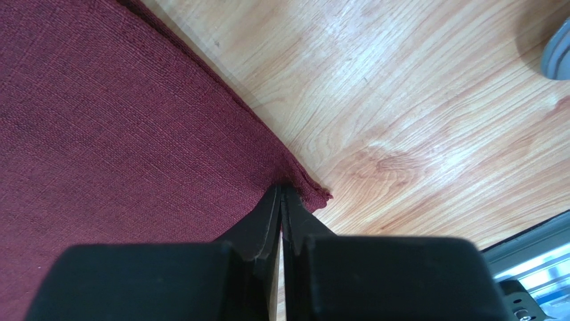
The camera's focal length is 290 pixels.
Is the cloth at pixel (143, 159) within 3 cm of the gripper's line of approach? Return a boolean. Answer: False
From where this photo was taken, how far away is the cloth at pixel (143, 159)? Answer: Looks like 13.6 cm.
